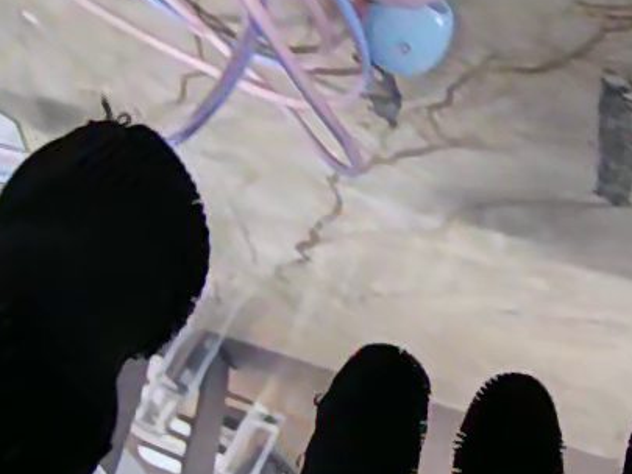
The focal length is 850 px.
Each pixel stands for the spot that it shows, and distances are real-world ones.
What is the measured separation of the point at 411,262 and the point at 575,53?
0.522 feet

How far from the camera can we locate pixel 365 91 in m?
0.20

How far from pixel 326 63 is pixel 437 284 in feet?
0.44

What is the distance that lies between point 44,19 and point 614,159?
162 mm

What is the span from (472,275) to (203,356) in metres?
0.45

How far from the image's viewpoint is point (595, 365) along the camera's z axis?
12.15 inches

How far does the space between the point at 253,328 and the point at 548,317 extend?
30.6cm

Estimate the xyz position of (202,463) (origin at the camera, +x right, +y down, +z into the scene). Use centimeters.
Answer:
(-7.7, 16.3, 64.9)

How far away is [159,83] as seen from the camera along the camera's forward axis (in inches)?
9.90

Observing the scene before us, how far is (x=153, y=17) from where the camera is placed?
0.706 feet

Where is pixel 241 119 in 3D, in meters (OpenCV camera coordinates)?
(-0.020, -0.033, 0.247)

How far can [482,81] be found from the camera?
0.17 metres

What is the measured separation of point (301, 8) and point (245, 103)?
64 mm

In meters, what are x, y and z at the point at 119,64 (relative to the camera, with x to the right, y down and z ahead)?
(-0.053, -0.048, 0.253)

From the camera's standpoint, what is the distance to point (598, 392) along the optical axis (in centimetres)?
33.8

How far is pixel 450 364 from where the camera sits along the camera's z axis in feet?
1.36

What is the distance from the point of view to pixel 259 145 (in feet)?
0.86

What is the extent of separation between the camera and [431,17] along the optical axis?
0.15m
